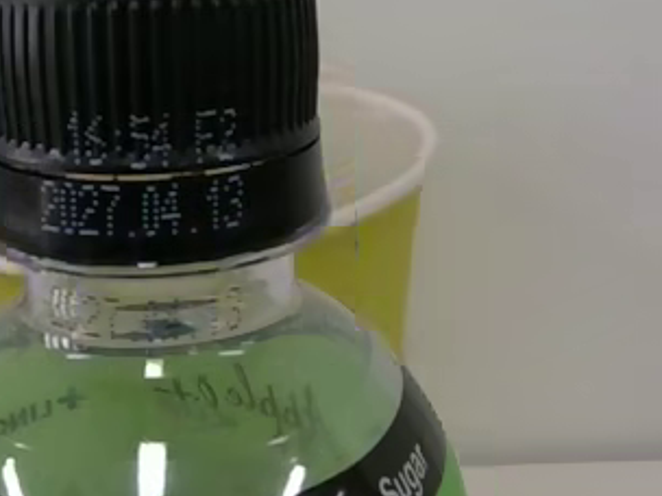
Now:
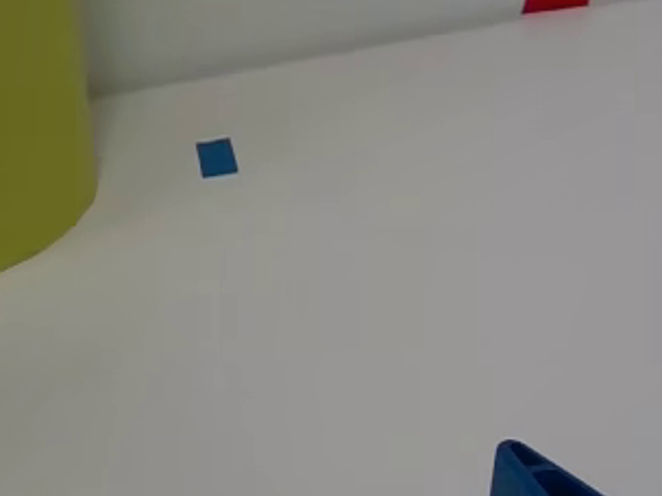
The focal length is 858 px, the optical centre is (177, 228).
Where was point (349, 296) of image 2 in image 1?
out of view
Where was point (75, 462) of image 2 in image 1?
out of view
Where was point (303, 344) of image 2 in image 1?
out of view
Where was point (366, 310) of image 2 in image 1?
out of view
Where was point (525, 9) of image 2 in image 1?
out of view
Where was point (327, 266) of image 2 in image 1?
out of view
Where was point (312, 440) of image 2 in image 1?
out of view
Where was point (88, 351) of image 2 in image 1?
out of view
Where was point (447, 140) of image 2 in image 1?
out of view
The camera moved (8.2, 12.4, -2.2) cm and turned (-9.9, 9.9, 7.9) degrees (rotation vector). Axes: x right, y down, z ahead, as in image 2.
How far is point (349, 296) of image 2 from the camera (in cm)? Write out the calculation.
In image 1: out of view, so can't triangulate
Depth by eye ≈ 34.3 cm
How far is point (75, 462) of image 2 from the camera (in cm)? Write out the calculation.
In image 1: out of view, so can't triangulate
Depth by eye ≈ 29.1 cm
